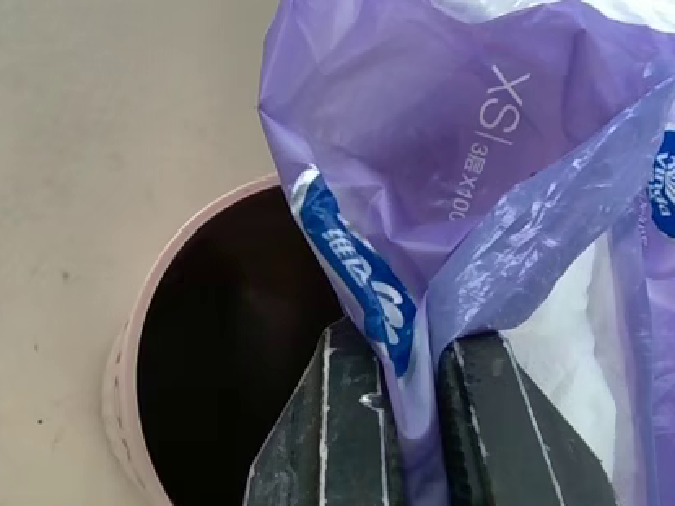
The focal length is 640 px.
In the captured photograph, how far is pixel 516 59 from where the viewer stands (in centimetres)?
11.0

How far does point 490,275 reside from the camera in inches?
3.29

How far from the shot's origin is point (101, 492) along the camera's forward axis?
18.7cm

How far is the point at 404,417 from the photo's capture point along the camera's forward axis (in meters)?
0.071

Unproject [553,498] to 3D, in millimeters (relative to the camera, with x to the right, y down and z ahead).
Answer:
(20, 23, 60)

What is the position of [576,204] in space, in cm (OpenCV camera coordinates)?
(3.4, -0.7, 9.1)

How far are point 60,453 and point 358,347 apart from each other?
0.143 meters

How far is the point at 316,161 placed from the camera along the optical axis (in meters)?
0.100

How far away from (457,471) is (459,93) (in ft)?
0.223

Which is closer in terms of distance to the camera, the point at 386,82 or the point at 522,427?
the point at 522,427

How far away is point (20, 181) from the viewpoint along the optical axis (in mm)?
198

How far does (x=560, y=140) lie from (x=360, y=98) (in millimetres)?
36

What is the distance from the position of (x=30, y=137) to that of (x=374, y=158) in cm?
14.1

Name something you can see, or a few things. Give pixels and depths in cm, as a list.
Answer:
- purple packet (553,239): 8.8 cm

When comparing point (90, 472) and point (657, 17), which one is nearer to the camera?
point (657, 17)

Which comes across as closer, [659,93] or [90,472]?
[659,93]

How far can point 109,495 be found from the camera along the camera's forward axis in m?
0.188

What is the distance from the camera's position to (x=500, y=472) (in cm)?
6.2
